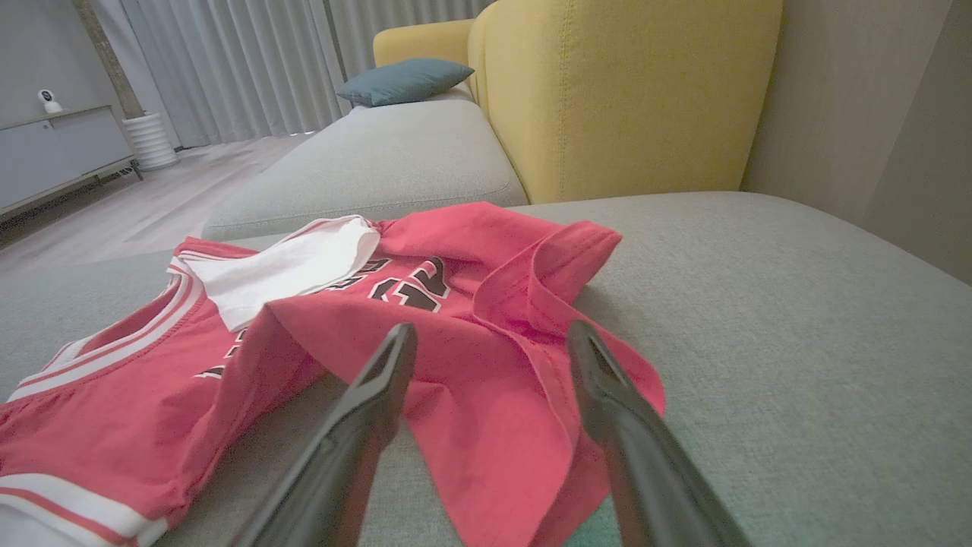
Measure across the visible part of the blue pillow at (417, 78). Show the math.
Actual size: about 54.7 cm
Edges: (345, 98), (465, 66)
Size in the image = sqrt((465 - 345)^2 + (98 - 66)^2) = 124 px
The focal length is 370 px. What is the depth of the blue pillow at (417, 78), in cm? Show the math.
Depth = focal length * actual size / size in the image = 370 * 54.7 / 124 = 163.2 cm
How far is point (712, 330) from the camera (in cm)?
22.0
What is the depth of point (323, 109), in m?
3.291
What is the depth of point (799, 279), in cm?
25.8
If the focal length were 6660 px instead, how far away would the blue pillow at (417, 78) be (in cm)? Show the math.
Depth = focal length * actual size / size in the image = 6660 * 54.7 / 124 = 2937.9 cm
